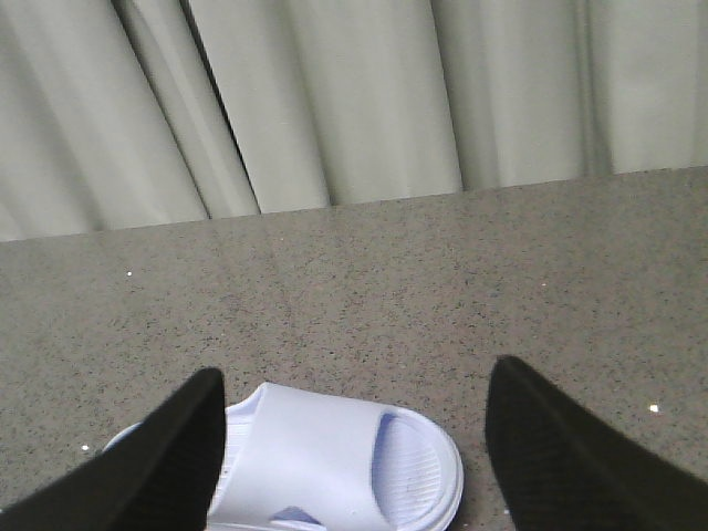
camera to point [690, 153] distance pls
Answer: 59.8 centimeters
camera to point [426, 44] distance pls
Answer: 57.8 centimeters
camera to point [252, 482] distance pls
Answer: 29.6 centimeters
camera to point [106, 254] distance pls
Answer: 69.7 centimeters
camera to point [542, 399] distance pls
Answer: 9.2 centimeters
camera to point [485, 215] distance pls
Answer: 59.3 centimeters
